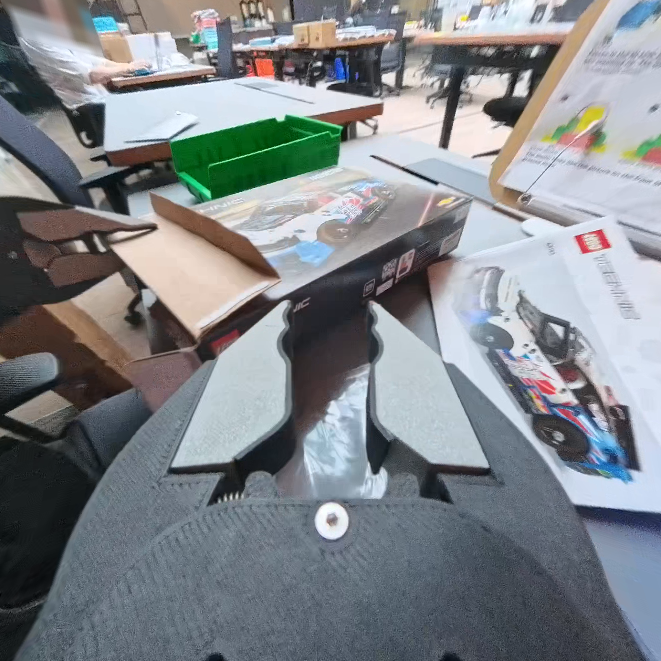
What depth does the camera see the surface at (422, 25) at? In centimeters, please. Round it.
About 440 cm.
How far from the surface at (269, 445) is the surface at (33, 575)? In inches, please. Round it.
About 12 in.
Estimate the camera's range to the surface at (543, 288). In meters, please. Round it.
About 0.30 m.
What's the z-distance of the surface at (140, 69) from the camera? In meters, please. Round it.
About 2.19 m.
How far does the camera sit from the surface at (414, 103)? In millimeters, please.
About 4340 mm.
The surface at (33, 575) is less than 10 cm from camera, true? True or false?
False.
